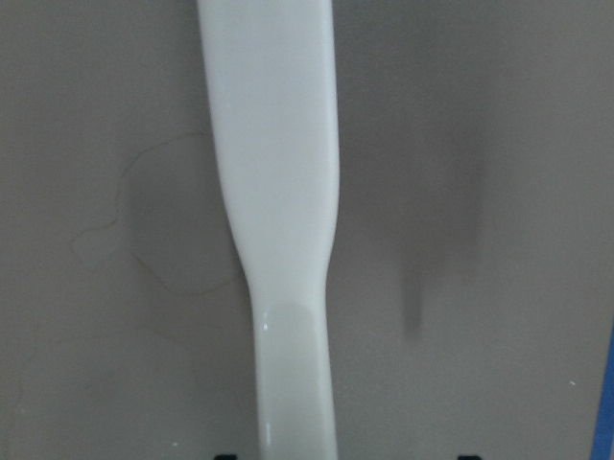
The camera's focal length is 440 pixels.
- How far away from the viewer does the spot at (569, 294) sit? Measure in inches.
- 7.9 inches.
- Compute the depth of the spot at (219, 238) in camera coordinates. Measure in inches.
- 7.5 inches.
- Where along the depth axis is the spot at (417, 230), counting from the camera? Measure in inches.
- 7.6 inches.
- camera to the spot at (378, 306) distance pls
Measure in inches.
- 7.8 inches.
